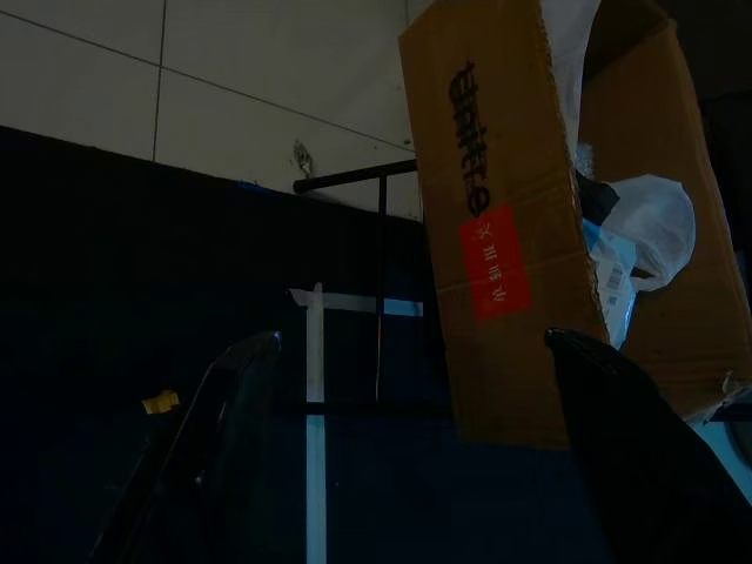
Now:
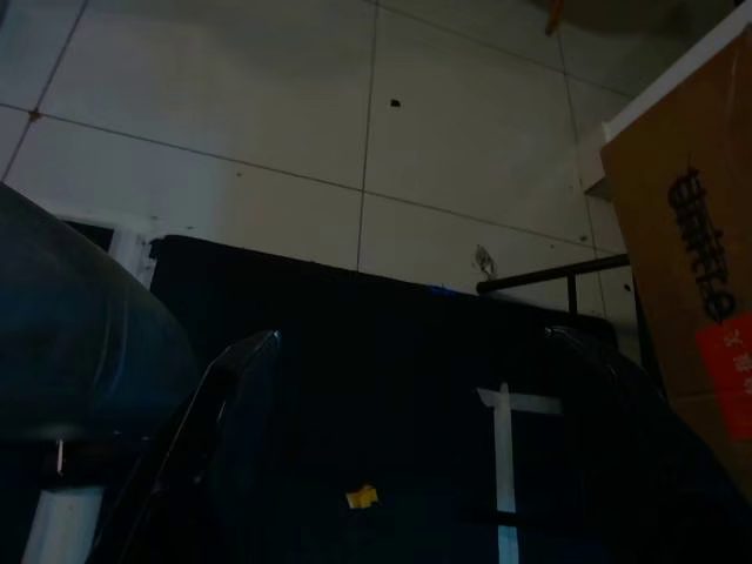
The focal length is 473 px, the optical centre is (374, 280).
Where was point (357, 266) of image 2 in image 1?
[153, 155]
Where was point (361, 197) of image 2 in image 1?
[158, 74]
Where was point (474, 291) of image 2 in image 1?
[290, 190]
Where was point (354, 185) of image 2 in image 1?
[149, 58]
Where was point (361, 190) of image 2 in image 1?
[158, 66]
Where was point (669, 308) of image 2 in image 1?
[442, 203]
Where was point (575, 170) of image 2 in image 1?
[403, 70]
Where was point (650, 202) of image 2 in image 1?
[435, 96]
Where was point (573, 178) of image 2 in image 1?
[401, 77]
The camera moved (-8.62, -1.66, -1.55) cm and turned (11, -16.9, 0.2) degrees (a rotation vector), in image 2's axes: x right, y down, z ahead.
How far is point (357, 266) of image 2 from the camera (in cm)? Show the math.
In image 1: (153, 155)
Lens distortion: small
With the camera's turn undone = (153, 155) rotated by (-11, 16.9, -0.2) degrees = (310, 256)
Shift in x = 310 - 357 = -47 px
Pixels from centre = 310 - 374 = -64 px
Depth = (focal length * move right - pixels from centre * move ahead) / shift = (473 * (-8.62) - (-64) * (-1.55)) / (-47) = (-4077.26 - 99.2) / (-47) = -4176.46 / (-47) = 88.9 cm
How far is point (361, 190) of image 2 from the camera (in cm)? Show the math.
In image 1: (158, 66)
Lens distortion: small
With the camera's turn undone = (158, 66) rotated by (-11, 16.9, -0.2) degrees = (318, 181)
Shift in x = 318 - 361 = -43 px
Pixels from centre = 318 - 374 = -56 px
Depth = (focal length * move right - pixels from centre * move ahead) / shift = (473 * (-8.62) - (-56) * (-1.55)) / (-43) = (-4077.26 - 86.8) / (-43) = -4164.06 / (-43) = 96.8 cm
